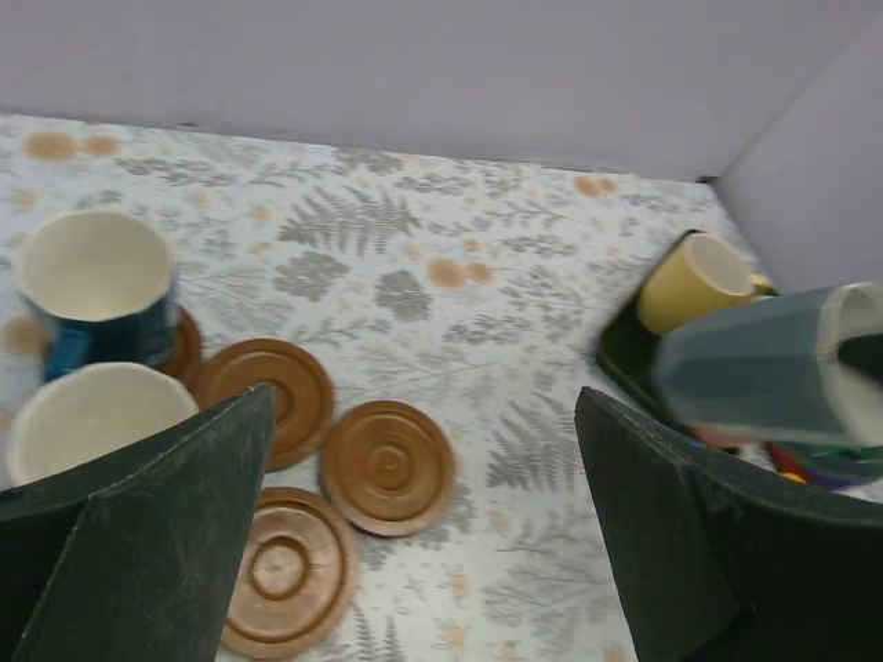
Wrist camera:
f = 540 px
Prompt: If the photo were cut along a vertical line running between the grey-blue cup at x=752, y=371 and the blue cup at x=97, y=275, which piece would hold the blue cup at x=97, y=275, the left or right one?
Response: left

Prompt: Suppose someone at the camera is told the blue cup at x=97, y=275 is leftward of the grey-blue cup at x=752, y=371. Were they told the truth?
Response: yes

